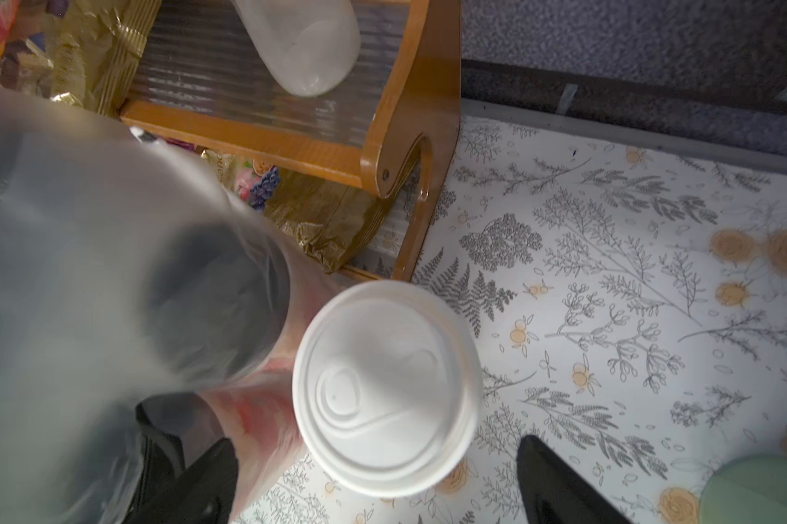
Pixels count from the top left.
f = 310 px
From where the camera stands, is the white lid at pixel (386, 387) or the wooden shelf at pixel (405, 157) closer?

white lid

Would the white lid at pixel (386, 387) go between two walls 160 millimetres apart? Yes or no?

yes

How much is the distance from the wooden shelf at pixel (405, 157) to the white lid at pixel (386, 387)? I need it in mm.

142

